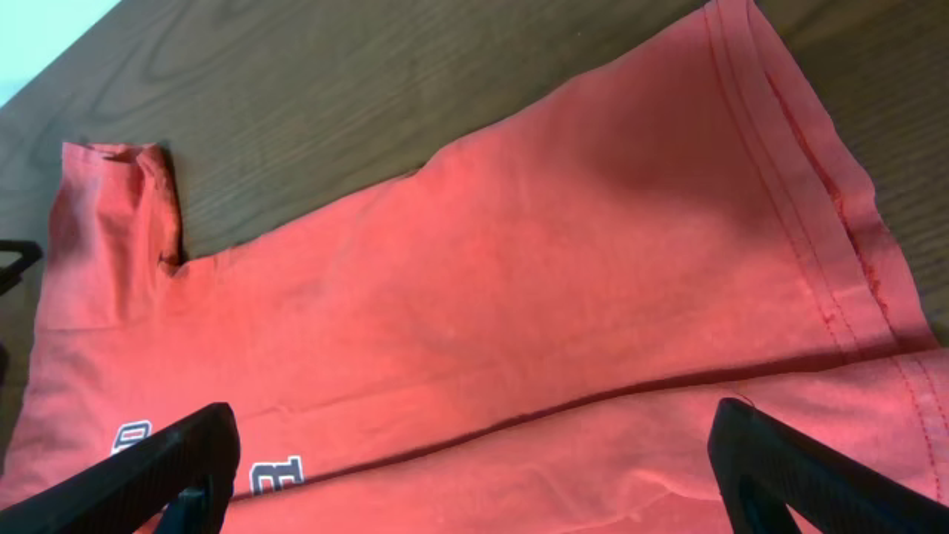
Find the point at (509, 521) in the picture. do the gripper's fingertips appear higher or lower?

higher

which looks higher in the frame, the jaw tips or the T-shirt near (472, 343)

the T-shirt near (472, 343)

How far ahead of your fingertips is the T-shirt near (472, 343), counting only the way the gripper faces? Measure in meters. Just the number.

0.157

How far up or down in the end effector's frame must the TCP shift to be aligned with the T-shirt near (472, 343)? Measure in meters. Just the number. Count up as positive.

-0.082

